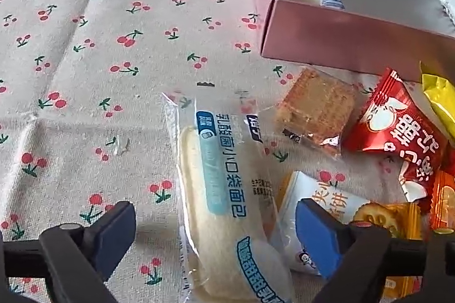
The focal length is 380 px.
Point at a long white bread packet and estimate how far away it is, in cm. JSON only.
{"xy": [230, 234], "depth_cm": 13.8}
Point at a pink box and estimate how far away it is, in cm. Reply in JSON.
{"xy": [395, 24], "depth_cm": 21.0}
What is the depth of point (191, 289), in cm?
12.9
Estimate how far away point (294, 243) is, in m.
0.157
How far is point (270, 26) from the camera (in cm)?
22.0
